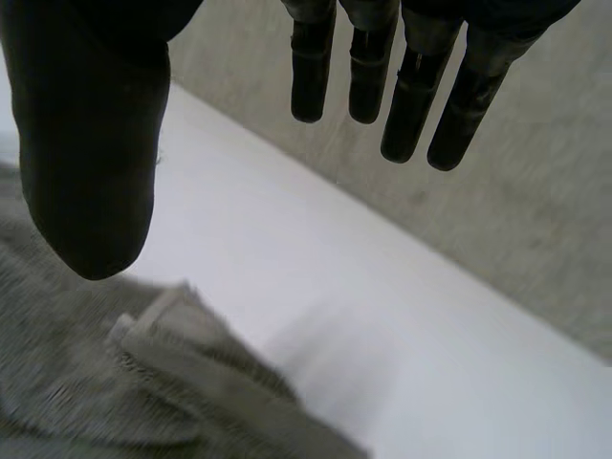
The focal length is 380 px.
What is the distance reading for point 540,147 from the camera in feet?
1.89

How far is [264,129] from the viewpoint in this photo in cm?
82.8

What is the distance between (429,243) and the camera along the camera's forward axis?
2.281 ft

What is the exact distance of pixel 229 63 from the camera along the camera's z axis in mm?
838

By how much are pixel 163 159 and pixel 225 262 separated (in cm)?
22.9

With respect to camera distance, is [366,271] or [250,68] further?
[250,68]

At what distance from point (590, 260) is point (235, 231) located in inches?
21.23

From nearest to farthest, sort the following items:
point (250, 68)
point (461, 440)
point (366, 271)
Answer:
point (461, 440) → point (366, 271) → point (250, 68)

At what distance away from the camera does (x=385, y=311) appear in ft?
1.61

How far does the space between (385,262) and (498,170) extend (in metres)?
0.24

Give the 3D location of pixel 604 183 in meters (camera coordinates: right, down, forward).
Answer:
(0.442, -0.063, 0.546)

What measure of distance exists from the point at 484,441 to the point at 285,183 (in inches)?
18.45

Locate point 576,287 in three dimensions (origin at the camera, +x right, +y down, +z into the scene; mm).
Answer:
(434, 97, 591)

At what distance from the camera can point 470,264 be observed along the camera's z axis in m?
0.67

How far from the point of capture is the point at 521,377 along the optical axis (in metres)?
0.49

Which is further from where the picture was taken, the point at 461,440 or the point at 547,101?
the point at 547,101

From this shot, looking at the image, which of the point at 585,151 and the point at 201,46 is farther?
the point at 201,46

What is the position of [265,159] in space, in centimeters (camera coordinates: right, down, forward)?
(-7.2, -13.1, 73.5)

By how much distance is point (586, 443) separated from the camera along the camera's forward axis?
43.4cm

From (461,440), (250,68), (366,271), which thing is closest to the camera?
(461,440)

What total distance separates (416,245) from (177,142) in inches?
17.98

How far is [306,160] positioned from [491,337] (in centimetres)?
47.1

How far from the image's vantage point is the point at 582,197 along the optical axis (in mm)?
563
